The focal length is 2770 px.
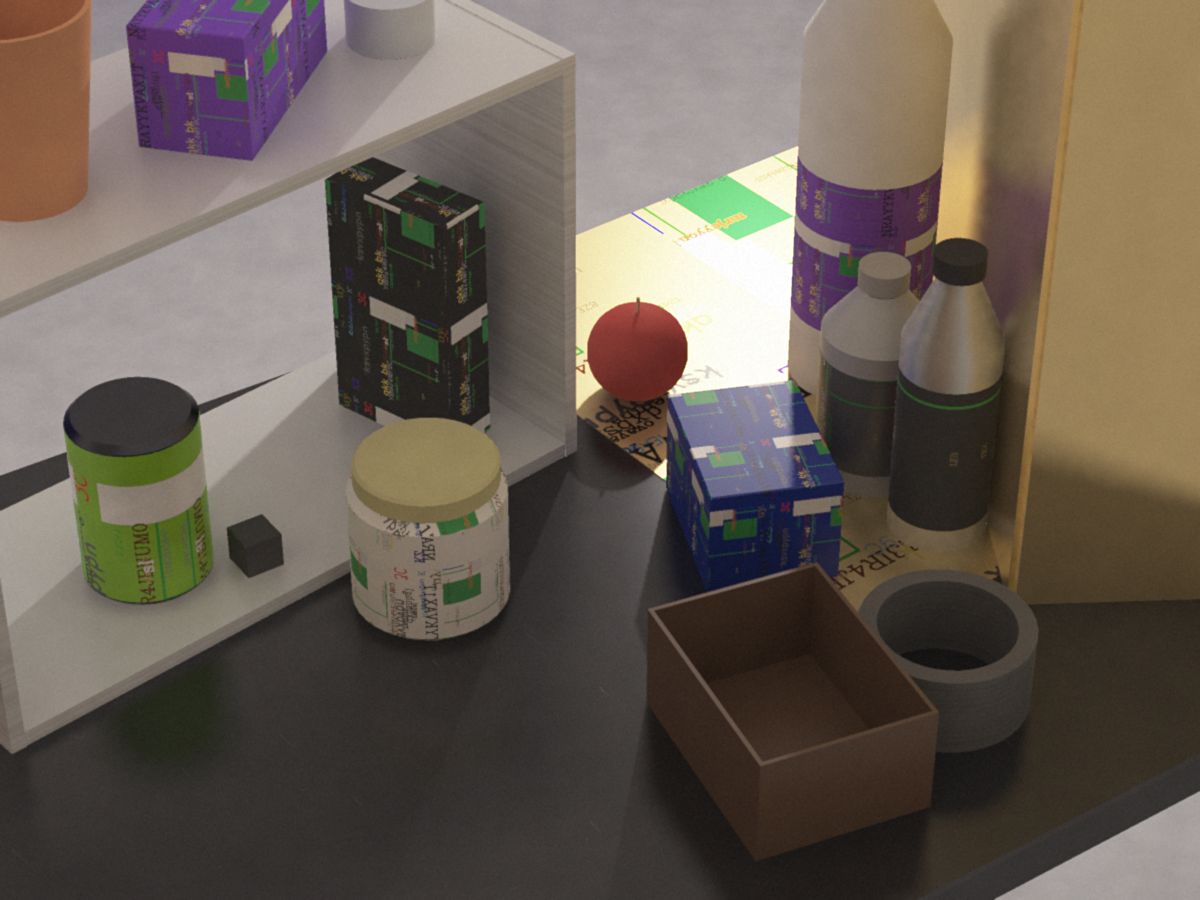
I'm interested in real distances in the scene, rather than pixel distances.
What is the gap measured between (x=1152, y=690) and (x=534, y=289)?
42.8cm

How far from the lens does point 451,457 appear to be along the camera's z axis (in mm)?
1518

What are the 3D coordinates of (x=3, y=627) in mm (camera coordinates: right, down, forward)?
(-306, 91, 1421)

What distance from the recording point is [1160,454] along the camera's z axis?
4.964 ft

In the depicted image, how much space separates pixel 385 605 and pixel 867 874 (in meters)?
0.314

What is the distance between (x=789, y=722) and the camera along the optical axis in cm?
148.3

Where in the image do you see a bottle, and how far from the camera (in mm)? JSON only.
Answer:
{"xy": [947, 406], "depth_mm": 1548}

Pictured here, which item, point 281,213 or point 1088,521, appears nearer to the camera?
point 1088,521

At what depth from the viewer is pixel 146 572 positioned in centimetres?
153.5

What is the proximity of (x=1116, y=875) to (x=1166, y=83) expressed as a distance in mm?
1093

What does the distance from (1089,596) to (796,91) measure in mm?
1938

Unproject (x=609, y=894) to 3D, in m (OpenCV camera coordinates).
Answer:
(0.005, 0.222, 1.382)

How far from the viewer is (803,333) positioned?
172.3 centimetres

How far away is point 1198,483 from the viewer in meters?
1.526

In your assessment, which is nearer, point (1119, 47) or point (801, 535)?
point (1119, 47)

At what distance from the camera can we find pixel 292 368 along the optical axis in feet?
9.619

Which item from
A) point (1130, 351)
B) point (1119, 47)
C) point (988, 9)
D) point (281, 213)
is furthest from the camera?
point (281, 213)

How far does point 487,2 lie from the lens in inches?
142.91
